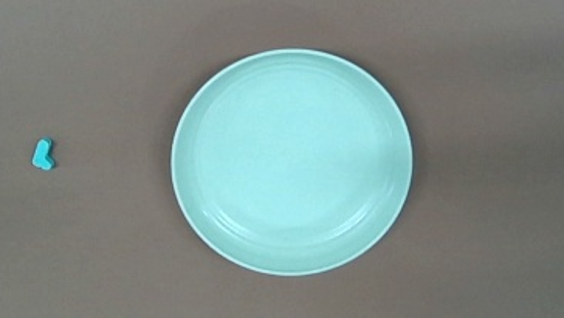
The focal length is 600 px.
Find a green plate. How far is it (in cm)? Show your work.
Location: (290, 162)
Edges: (171, 162), (412, 162)
Span in the image = 412 − 171 = 241 px
True span ≈ 19.9 cm
Distance = focal length × true span ÷ span in the image = 600 × 19.9 ÷ 241 = 49.5 cm
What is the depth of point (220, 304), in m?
0.560
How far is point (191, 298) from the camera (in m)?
0.558
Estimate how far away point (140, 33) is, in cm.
48.8
